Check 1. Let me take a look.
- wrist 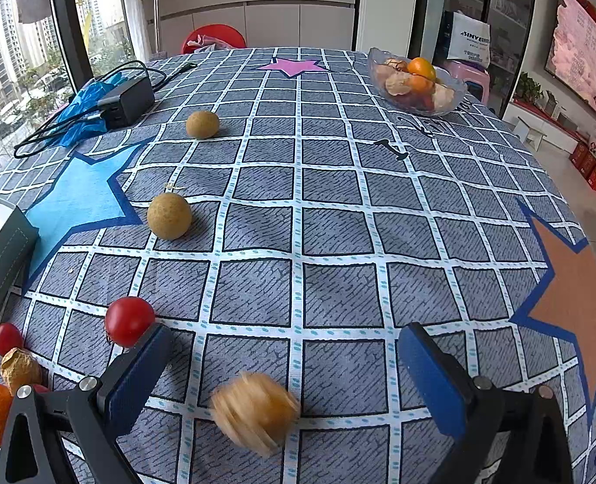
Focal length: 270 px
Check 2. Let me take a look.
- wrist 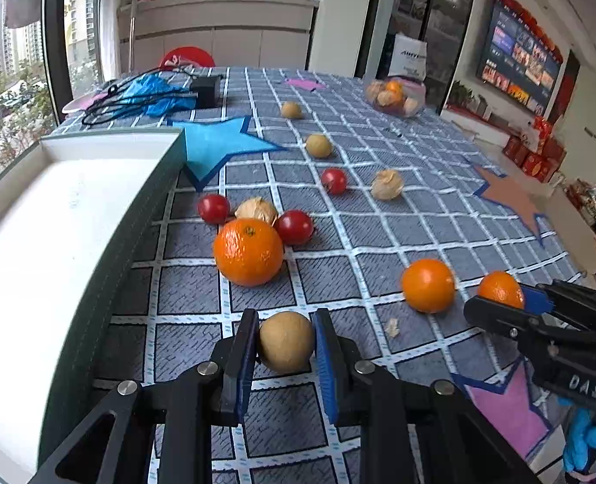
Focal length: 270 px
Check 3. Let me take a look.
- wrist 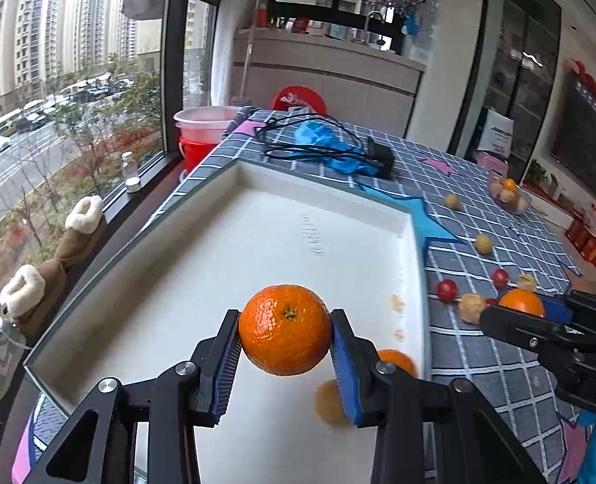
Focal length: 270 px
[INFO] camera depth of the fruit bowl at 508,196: 43 centimetres
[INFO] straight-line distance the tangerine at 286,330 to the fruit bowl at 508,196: 58 centimetres
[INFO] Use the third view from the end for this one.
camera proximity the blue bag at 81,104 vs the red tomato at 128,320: the red tomato
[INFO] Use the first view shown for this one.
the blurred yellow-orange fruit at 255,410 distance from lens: 7 centimetres
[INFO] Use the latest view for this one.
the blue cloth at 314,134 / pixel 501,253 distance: 36 centimetres
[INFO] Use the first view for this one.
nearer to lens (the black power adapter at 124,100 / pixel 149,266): pixel 149,266
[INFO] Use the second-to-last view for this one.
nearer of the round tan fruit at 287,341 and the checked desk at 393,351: the round tan fruit
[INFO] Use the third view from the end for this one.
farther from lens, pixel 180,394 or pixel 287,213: pixel 287,213
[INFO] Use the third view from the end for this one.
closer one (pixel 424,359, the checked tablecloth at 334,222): pixel 424,359
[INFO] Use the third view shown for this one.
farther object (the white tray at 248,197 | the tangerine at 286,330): the white tray
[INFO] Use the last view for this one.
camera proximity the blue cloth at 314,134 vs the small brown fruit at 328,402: the small brown fruit
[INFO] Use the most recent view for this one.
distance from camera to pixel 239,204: 28 centimetres
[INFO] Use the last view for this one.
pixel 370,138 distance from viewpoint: 57 centimetres
